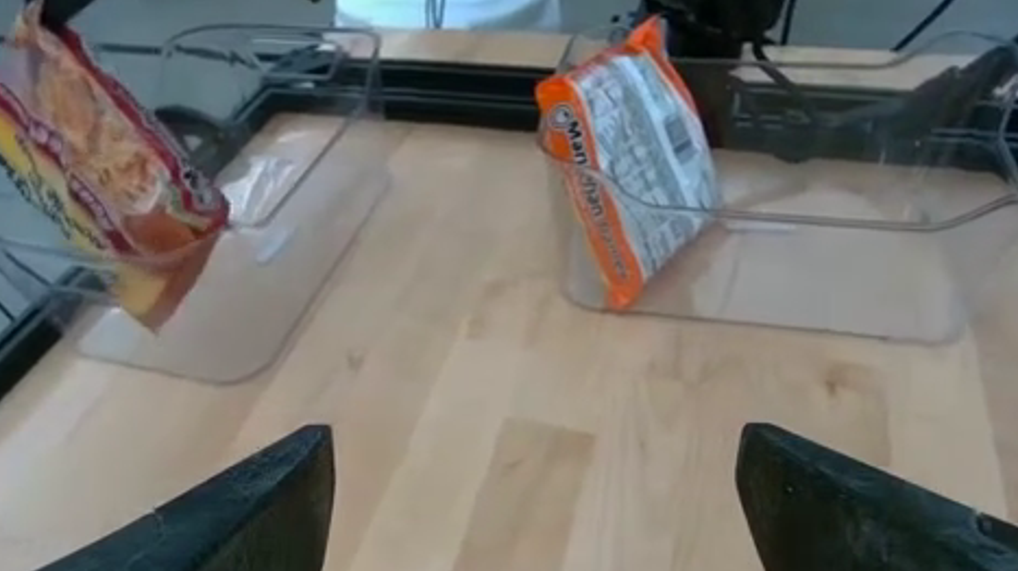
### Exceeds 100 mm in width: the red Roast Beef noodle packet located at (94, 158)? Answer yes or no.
no

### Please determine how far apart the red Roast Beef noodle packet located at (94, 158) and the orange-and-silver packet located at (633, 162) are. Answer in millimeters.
276 mm

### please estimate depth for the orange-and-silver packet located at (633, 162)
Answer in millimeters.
404 mm

